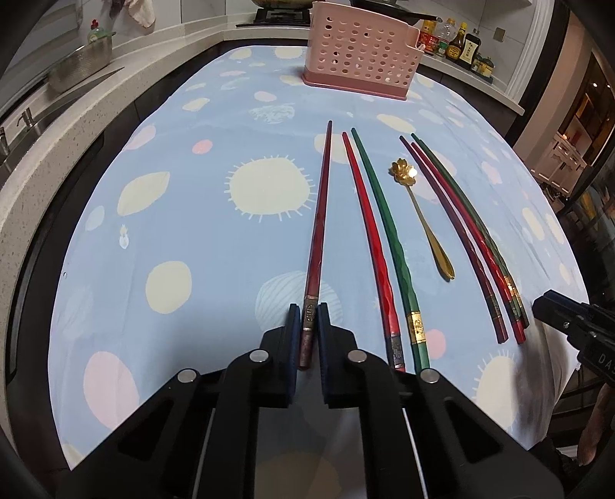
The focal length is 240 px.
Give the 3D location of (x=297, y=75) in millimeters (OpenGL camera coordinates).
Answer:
(-18, 293, -319)

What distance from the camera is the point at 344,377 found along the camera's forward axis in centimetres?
7.1

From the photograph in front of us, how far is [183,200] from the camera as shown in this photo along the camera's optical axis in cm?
15.5

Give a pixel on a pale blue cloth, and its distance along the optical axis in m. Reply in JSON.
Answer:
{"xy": [200, 127], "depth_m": 0.204}

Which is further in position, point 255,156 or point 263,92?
point 263,92

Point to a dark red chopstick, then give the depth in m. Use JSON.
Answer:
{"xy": [321, 214], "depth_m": 0.163}

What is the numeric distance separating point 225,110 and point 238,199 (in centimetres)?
14.6

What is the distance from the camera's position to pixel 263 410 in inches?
3.75

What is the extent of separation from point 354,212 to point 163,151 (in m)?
0.184

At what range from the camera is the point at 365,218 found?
0.165 m

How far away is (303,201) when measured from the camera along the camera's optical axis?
0.167 m

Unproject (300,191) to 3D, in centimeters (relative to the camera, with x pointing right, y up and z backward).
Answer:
(-0.6, 4.3, -17.2)

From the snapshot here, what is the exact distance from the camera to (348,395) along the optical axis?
2.51 inches

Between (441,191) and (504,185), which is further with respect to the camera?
(504,185)

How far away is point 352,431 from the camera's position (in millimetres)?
93

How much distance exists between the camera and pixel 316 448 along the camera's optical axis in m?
0.087

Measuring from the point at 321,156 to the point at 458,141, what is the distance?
0.238m

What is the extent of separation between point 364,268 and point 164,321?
0.124m

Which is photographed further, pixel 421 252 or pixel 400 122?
pixel 400 122
